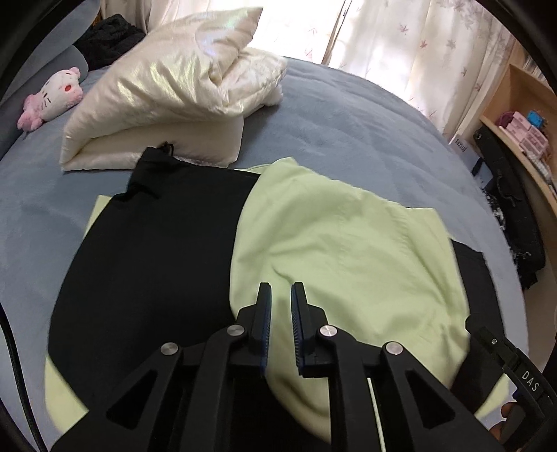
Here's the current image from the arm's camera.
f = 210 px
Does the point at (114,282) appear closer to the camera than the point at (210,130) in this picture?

yep

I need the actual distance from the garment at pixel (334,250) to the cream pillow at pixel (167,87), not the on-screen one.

It's about 19.4 cm.

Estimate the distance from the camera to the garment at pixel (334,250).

Estimated at 15.8 cm.

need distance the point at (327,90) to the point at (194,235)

Approximately 53.0 cm.

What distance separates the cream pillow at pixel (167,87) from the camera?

Looks like 13.0 cm.

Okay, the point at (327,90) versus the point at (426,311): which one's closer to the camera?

The closer one is the point at (426,311).

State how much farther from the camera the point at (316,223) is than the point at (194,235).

By about 2.2 cm.

